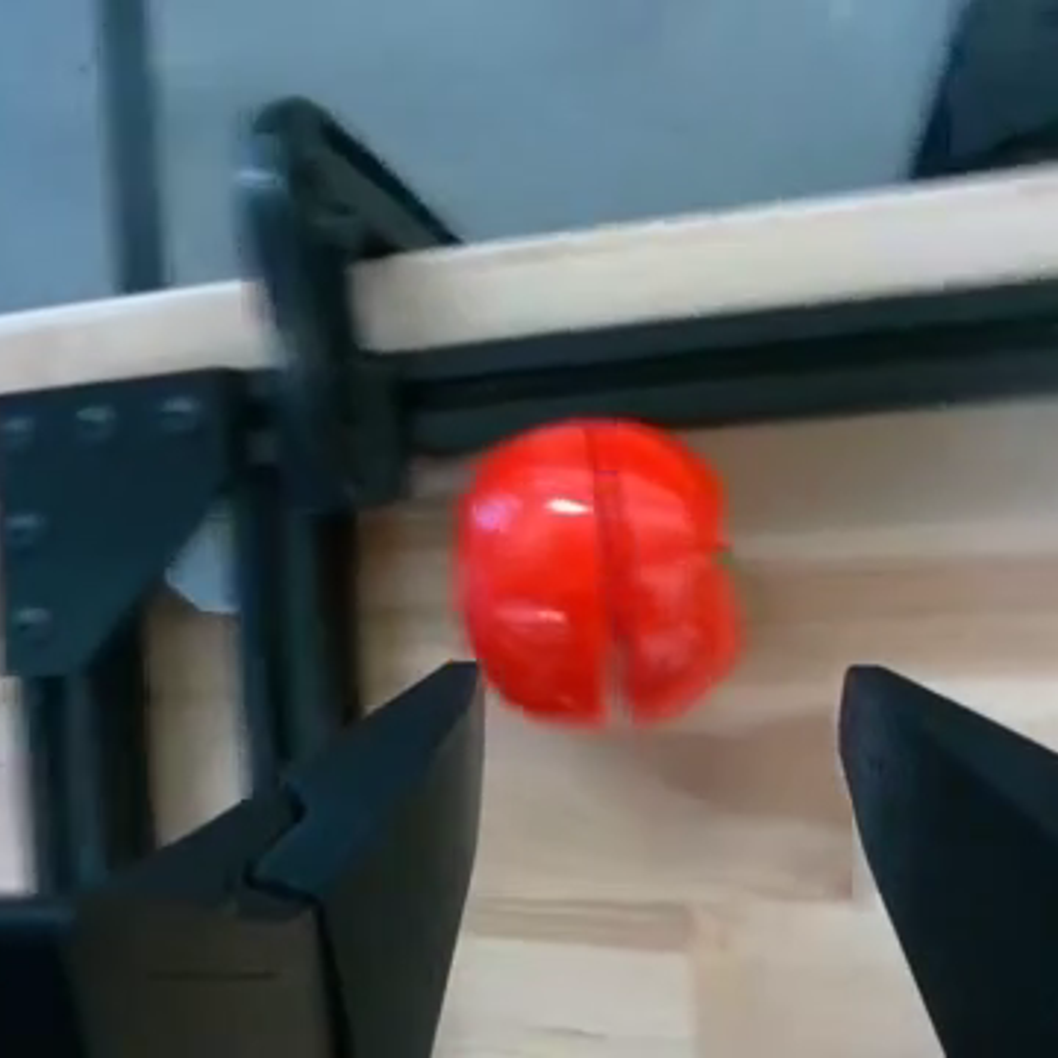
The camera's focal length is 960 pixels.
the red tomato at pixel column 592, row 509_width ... 44 millimeters
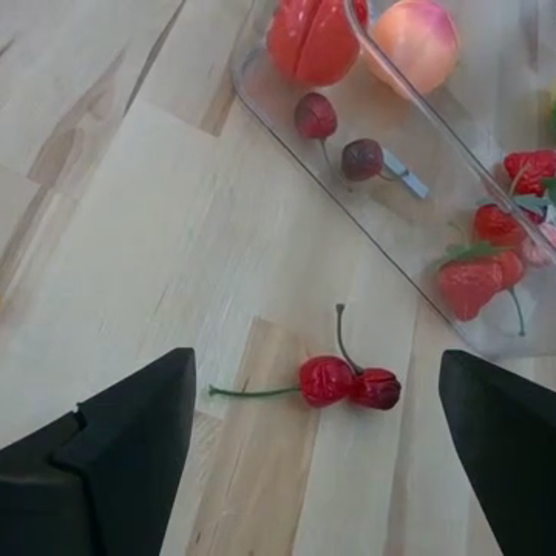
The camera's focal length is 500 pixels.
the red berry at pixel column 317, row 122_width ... 22 millimeters
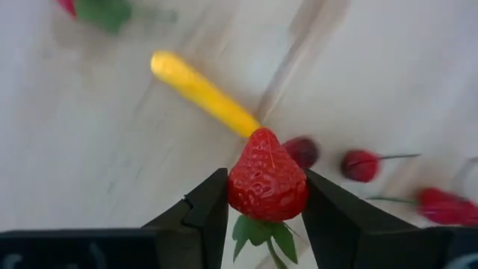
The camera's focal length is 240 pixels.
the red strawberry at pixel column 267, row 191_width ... 29 millimeters
